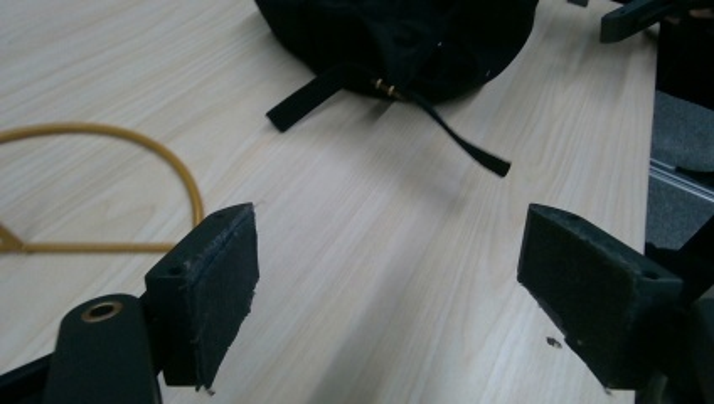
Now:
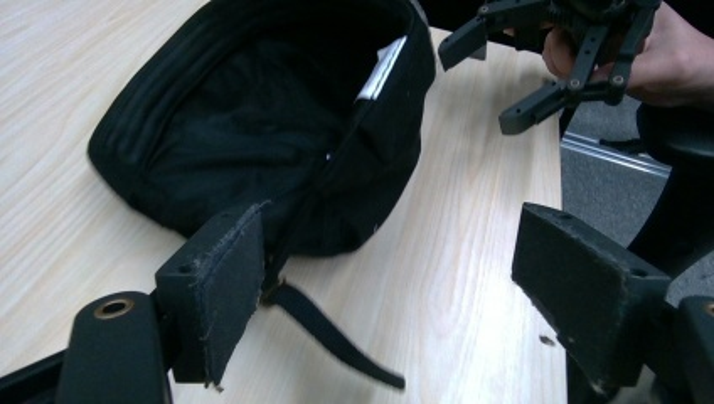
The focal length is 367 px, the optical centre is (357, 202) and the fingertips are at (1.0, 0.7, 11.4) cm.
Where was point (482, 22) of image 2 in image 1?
out of view
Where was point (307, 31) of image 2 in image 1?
out of view
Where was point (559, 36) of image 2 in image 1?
out of view
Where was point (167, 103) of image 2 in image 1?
out of view
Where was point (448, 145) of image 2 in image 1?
[546, 59]
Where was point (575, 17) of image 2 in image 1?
out of view
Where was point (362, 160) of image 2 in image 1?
out of view
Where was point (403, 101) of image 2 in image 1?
out of view
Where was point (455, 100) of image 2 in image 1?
[554, 30]
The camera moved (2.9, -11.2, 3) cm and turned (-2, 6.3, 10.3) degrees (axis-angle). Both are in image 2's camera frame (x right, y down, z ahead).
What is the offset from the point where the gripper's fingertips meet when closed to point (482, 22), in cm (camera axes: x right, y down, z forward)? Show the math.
Match in image 1: out of view, so can't triangulate
Estimated depth: about 27.1 cm
Right of the camera = (x - centre x) * depth / focal length = (482 - 357) * 27.1 / 367 = 9.2 cm
Down from the camera = (y - centre y) * depth / focal length = (22 - 202) * 27.1 / 367 = -13.3 cm
From the fingertips = (right, down, depth) - fingertips = (9.2, -13.3, 27.1) - (1.0, 0.7, 11.4) = (8.2, -14.0, 15.7) cm
If I closed now, would that point be between the fingertips? no
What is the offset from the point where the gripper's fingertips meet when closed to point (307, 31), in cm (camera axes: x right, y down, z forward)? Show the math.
Match in image 1: out of view, so can't triangulate
Estimated depth: about 26.2 cm
Right of the camera = (x - centre x) * depth / focal length = (307 - 357) * 26.2 / 367 = -3.6 cm
Down from the camera = (y - centre y) * depth / focal length = (31 - 202) * 26.2 / 367 = -12.2 cm
From the fingertips = (right, down, depth) - fingertips = (-3.6, -12.2, 26.2) - (1.0, 0.7, 11.4) = (-4.6, -12.9, 14.8) cm
If I closed now, would that point be between the fingertips? no
